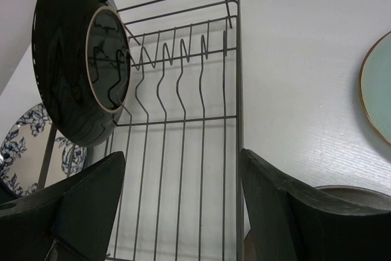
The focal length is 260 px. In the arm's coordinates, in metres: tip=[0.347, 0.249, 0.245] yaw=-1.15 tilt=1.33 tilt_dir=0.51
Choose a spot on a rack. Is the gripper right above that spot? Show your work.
Rack: at (177, 147)
Going straight down, the gripper lands at: (246, 204)
Gap right in the picture ≈ -0.095 m
Gap up in the picture ≈ 0.087 m
Picture right, in the arm's axes = (cos(yaw), sin(yaw)) = (cos(-1.15), sin(-1.15)) = (0.408, -0.913)
Picture up, in the arm's axes = (-sin(yaw), cos(yaw)) = (0.913, 0.408)
Move = gap right × picture right + gap up × picture up = -0.095 × (0.408, -0.913) + 0.087 × (0.913, 0.408) = (0.041, 0.122) m
Target = tip + move = (0.347, 0.249) + (0.041, 0.122) = (0.388, 0.371) m
Length of the move = √(0.041² + 0.122²) = 0.129 m
Lined up (within 0.02 m)? 0.129 ≥ 0.02, so no
